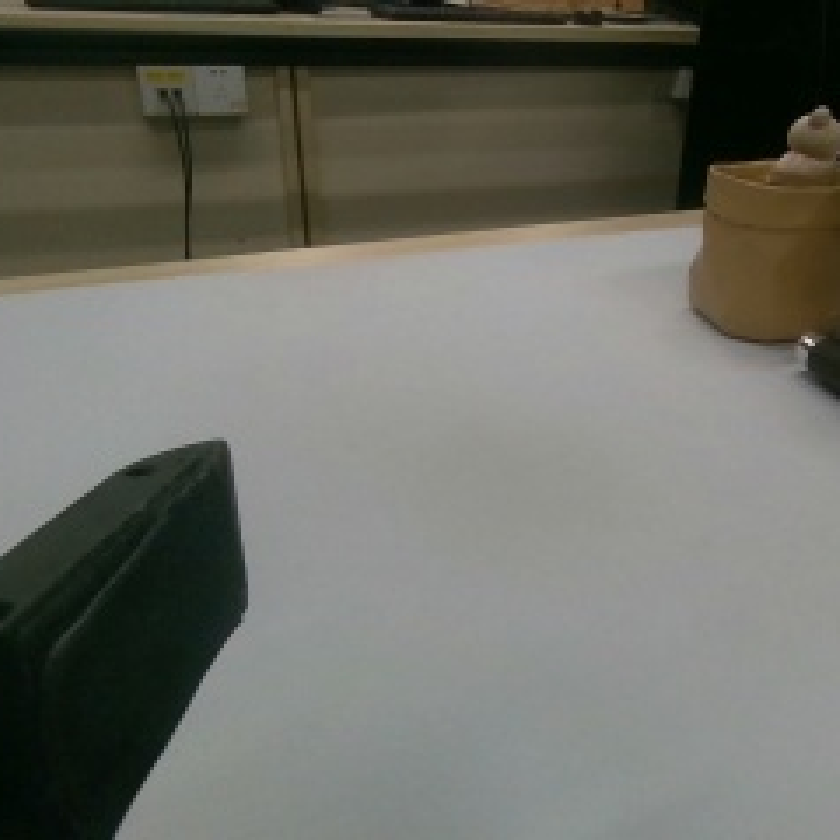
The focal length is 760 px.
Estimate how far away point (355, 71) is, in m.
1.414
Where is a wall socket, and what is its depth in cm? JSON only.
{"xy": [208, 85], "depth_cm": 129.6}
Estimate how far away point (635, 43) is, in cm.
153.2
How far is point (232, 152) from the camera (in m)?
1.382
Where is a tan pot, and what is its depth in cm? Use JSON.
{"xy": [782, 232], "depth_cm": 35.1}
